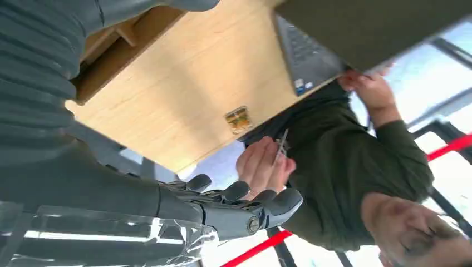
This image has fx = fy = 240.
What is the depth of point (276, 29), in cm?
45.0
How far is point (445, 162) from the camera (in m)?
2.523
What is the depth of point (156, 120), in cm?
52.9
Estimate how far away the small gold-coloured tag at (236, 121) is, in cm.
62.9
